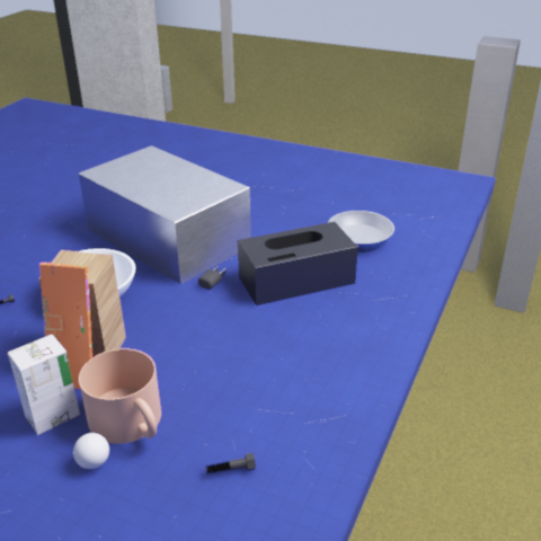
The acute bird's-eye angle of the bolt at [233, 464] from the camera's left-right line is 13 deg.
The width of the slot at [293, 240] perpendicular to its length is 3 cm.
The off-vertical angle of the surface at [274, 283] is 0 deg.
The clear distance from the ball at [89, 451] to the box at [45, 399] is 6 cm.
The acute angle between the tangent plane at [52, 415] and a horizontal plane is 90 deg.
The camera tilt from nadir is 57 deg.
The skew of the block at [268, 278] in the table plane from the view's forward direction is 70 deg.
